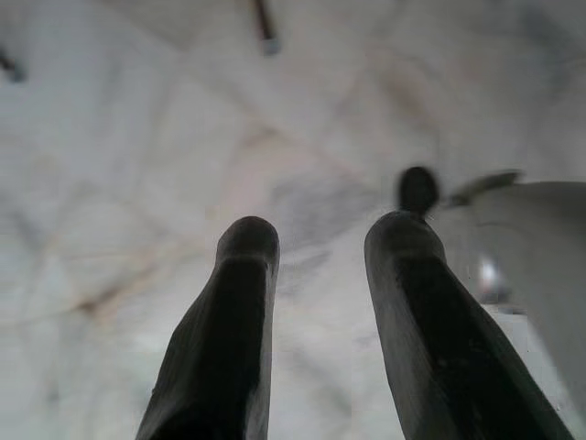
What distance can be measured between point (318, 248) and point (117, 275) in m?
0.386

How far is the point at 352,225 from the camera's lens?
0.631 meters

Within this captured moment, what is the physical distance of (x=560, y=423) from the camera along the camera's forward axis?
0.167ft

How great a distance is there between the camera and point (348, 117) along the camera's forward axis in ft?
1.997

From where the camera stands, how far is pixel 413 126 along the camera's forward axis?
1.971 ft

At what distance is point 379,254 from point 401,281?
16 mm

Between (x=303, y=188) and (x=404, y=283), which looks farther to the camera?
(x=303, y=188)

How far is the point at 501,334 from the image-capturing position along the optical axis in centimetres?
6.1

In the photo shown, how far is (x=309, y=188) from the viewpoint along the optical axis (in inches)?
24.83

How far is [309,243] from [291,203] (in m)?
0.075

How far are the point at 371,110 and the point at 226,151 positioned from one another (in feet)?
0.833

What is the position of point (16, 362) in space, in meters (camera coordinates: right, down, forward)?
(-0.608, 0.307, 0.789)

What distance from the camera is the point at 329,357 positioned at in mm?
665

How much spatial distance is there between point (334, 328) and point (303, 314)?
0.060 metres

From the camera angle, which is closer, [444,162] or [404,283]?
[404,283]

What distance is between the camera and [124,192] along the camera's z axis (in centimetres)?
68.4

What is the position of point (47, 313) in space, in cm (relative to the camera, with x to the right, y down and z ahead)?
(-51.5, 19.2, 75.1)

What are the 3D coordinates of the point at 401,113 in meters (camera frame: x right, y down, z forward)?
(0.170, -0.175, 0.600)

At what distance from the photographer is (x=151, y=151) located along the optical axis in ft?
2.181

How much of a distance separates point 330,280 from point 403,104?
0.319m
